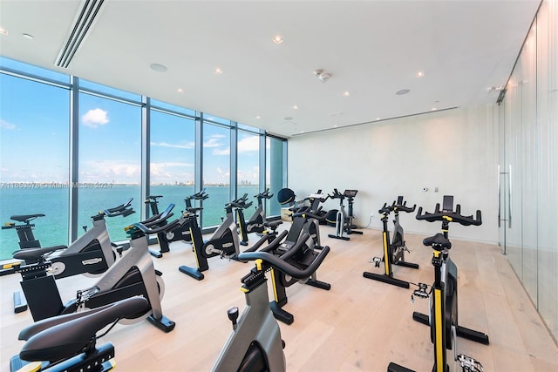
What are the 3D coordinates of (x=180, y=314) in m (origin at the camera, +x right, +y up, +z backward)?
(-1.07, -1.38, -2.40)

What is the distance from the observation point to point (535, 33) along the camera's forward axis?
2.52 meters

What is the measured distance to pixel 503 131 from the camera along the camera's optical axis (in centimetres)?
455

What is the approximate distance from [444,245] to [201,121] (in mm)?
5759

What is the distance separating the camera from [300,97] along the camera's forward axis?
15.5 feet

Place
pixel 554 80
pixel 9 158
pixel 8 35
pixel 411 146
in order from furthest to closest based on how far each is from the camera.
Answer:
pixel 411 146 → pixel 9 158 → pixel 8 35 → pixel 554 80

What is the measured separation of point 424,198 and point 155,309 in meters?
6.48

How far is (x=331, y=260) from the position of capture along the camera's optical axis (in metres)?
4.08

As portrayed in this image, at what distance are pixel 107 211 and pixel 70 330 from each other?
128 inches

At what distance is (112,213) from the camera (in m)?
3.38

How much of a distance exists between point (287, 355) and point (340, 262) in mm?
2355

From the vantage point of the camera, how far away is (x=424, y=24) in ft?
8.39

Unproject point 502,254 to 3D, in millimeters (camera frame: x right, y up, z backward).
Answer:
(4436, -1366, -4414)

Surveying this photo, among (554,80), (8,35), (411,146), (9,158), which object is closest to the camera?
(554,80)

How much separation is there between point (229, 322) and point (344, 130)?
6.70m

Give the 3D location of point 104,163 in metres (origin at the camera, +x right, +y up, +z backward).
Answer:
(-3.63, 0.47, -4.62)

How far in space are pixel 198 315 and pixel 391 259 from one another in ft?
8.71

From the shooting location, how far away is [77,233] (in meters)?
4.08

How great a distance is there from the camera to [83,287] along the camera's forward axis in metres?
2.99

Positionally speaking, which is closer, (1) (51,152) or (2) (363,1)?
(2) (363,1)

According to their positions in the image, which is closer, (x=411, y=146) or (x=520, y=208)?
(x=520, y=208)

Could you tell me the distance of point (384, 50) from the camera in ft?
10.0

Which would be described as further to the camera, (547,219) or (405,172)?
(405,172)
